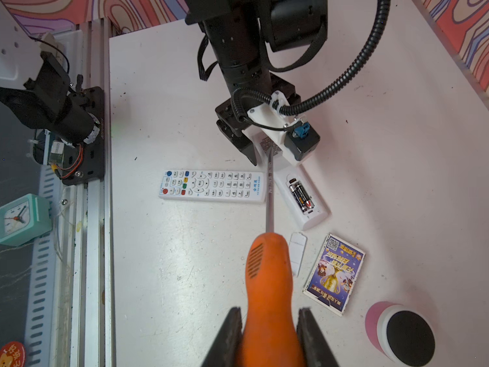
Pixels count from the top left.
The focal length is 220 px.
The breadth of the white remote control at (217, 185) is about 4.9 cm.
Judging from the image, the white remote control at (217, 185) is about 18.1 cm long.
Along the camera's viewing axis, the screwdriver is 6.6 cm out.
